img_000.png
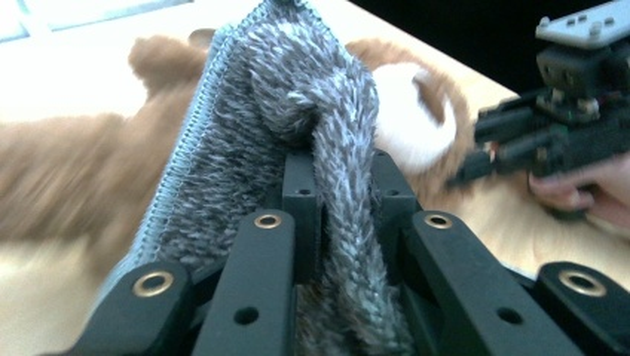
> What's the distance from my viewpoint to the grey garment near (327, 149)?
92 millimetres
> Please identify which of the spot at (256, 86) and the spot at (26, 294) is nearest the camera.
the spot at (256, 86)
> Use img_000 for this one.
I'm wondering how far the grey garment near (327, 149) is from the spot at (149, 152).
214 millimetres
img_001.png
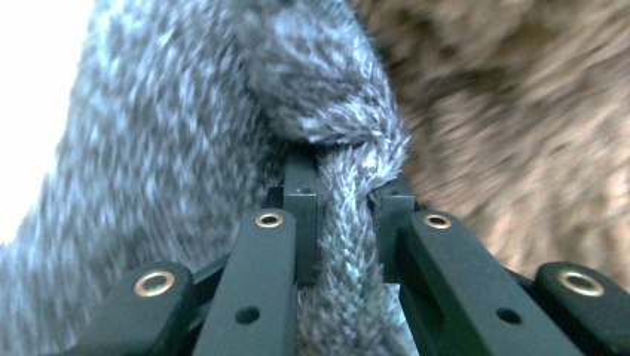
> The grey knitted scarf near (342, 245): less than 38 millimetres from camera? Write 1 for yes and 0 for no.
0
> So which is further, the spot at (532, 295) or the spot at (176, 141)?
the spot at (176, 141)
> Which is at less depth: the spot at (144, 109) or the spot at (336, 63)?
the spot at (336, 63)
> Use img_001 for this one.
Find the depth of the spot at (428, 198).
153 millimetres
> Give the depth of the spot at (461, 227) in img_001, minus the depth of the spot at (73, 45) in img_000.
-263 millimetres
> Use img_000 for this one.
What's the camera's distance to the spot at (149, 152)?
257 millimetres
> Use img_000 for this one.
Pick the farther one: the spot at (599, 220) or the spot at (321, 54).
the spot at (599, 220)
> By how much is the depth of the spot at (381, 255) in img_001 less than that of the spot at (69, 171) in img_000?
148 millimetres
